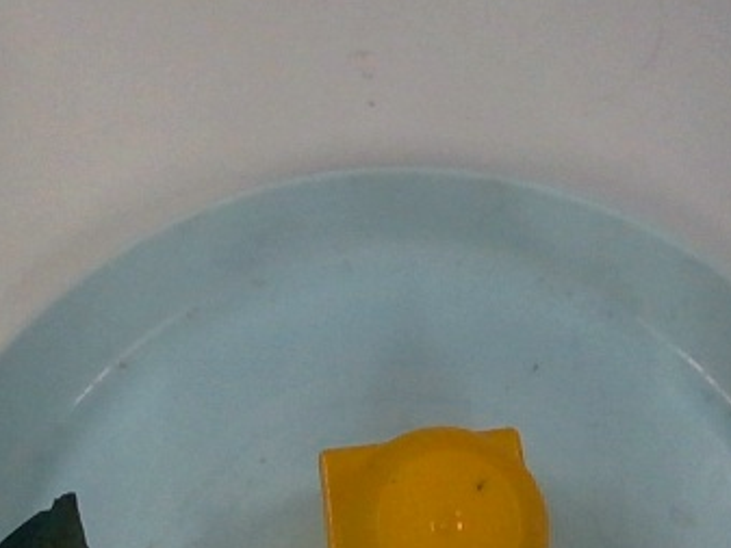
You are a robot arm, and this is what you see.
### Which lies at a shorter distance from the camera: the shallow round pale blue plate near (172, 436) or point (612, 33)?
the shallow round pale blue plate near (172, 436)

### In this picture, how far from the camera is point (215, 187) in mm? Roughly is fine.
190 mm

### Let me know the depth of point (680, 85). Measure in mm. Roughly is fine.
204 mm

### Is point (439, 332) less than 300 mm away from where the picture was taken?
yes

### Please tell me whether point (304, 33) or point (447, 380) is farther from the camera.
point (304, 33)

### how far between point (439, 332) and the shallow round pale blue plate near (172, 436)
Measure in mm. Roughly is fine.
55 mm

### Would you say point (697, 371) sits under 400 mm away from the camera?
yes

